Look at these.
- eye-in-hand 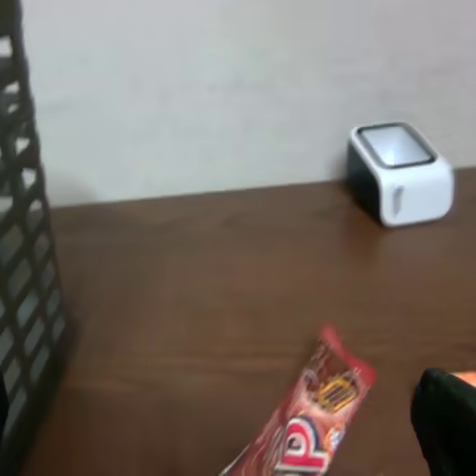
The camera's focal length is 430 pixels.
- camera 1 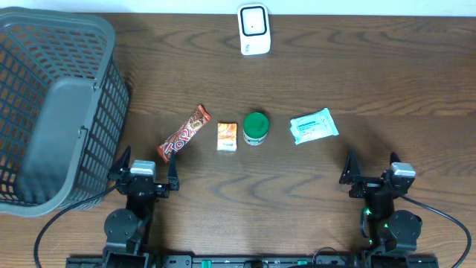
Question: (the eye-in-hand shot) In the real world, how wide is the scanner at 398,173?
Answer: Close to 123 mm.

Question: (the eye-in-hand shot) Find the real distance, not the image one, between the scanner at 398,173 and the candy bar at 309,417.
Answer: Roughly 309 mm.

